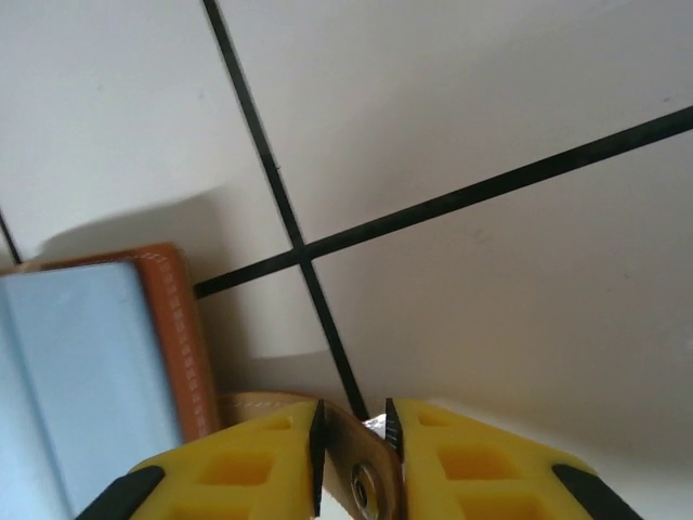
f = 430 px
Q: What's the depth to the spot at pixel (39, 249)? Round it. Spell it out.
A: fourteen centimetres
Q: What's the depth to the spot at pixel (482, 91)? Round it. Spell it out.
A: eight centimetres
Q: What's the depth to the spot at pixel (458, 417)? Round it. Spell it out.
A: eight centimetres
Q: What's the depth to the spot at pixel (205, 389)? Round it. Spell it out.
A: ten centimetres
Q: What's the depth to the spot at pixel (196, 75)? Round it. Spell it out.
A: eleven centimetres
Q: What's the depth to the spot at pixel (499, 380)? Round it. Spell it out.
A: ten centimetres
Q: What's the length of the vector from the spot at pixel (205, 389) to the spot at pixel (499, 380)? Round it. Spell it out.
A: seven centimetres
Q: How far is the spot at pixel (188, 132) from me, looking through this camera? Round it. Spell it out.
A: eleven centimetres
